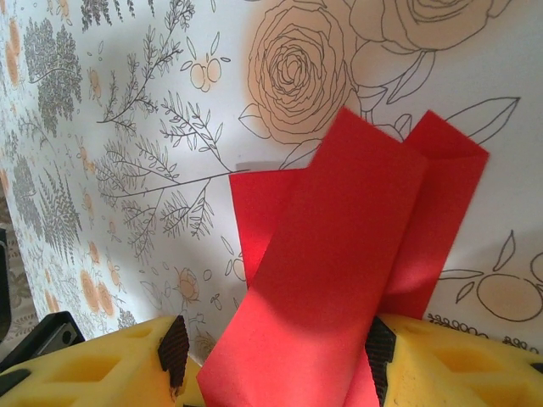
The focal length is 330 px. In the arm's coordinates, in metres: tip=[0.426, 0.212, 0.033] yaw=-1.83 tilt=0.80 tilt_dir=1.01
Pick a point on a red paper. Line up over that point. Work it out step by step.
Red paper: at (289, 348)
Going straight down, the gripper lands at: (278, 329)
Gap right in the picture ≈ 0.004 m
Gap up in the picture ≈ -0.005 m
Picture right, in the arm's axes = (cos(yaw), sin(yaw)) = (cos(-1.83), sin(-1.83)) = (-0.256, -0.967)
Picture up, in the arm's axes = (-sin(yaw), cos(yaw)) = (0.967, -0.256)
Move = gap right × picture right + gap up × picture up = 0.004 × (-0.256, -0.967) + (-0.005) × (0.967, -0.256) = (-0.006, -0.003) m
Target = tip + move = (0.426, 0.212) + (-0.006, -0.003) = (0.420, 0.209) m
Length of the move = √((-0.006)² + (-0.003)²) = 0.007 m
Lined up to begin with (within 0.02 m)? 0.007 < 0.02, so yes
